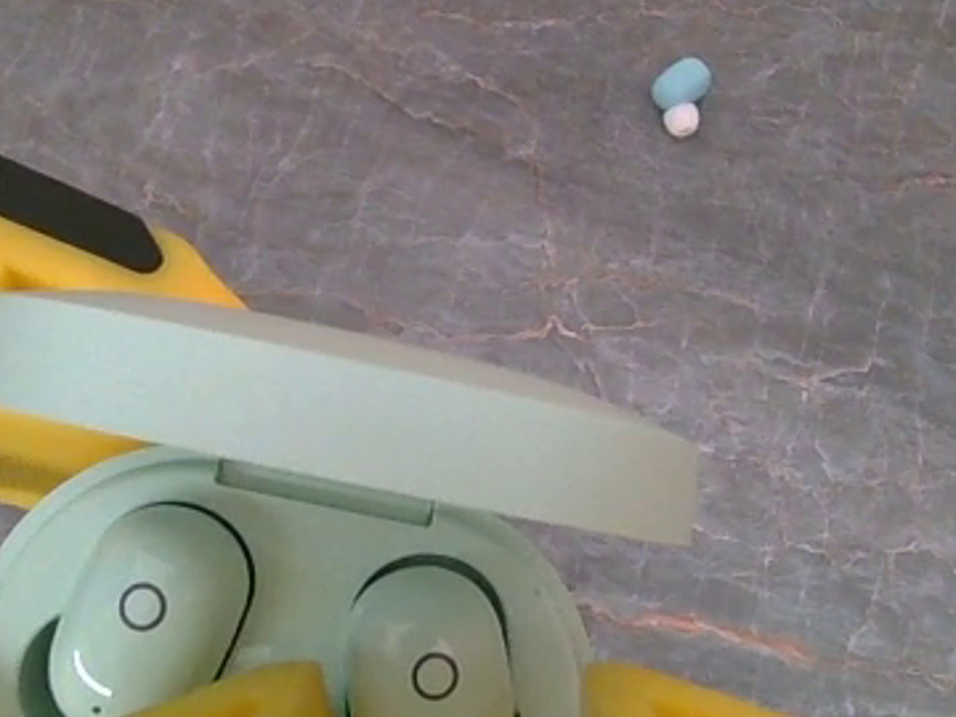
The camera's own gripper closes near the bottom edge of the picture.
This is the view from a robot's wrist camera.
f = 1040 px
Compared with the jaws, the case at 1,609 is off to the left.
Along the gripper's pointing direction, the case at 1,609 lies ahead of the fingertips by 0.006 meters.
